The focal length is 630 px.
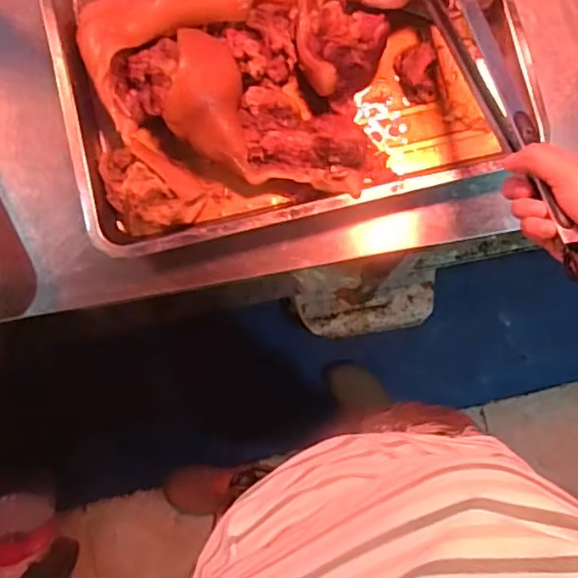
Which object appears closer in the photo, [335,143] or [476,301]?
[335,143]

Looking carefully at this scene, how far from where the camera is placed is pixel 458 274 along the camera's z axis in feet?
4.453

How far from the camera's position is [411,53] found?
0.644 metres

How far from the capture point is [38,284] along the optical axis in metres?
0.680

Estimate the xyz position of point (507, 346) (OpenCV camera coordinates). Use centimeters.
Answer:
(51.0, 13.5, 143.9)

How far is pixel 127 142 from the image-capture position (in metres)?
0.648

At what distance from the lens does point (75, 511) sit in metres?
1.455

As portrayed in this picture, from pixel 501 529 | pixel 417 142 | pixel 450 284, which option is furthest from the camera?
pixel 450 284

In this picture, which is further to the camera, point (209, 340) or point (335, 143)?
point (209, 340)

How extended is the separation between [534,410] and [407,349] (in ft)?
1.073

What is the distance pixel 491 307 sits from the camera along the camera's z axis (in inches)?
55.34

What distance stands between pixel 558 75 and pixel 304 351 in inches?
35.76

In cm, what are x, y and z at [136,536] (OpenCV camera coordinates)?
(-33.8, 55.1, 147.8)

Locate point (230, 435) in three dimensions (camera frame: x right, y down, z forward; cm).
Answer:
(-13.4, 34.0, 150.5)

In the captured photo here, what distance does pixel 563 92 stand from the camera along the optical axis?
2.217 feet

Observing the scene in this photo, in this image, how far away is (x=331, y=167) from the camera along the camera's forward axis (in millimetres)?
632

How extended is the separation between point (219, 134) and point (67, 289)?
22.8cm

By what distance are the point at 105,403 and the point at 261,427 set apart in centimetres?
35.5

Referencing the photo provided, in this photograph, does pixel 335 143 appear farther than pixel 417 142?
No

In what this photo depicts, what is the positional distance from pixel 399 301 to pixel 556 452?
0.517 m

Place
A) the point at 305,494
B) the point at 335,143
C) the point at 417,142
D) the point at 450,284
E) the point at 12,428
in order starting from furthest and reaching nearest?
1. the point at 12,428
2. the point at 450,284
3. the point at 417,142
4. the point at 335,143
5. the point at 305,494

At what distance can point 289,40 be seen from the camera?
2.100ft

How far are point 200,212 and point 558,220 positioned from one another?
14.41 inches
